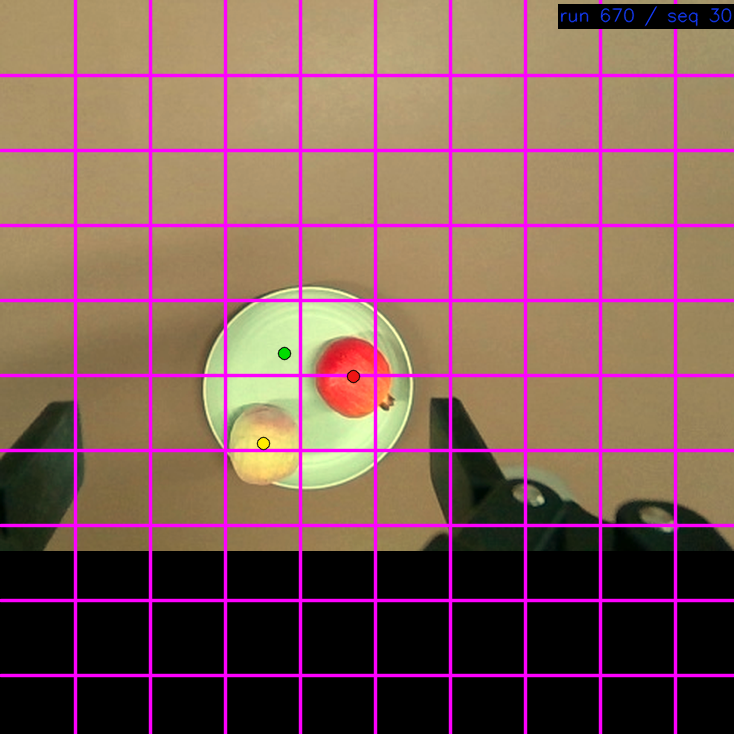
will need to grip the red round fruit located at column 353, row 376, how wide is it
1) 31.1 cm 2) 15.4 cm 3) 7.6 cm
3
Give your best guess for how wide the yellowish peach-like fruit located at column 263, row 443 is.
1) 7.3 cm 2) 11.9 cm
1
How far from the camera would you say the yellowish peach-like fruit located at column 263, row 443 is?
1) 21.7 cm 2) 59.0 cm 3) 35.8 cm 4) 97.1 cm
2
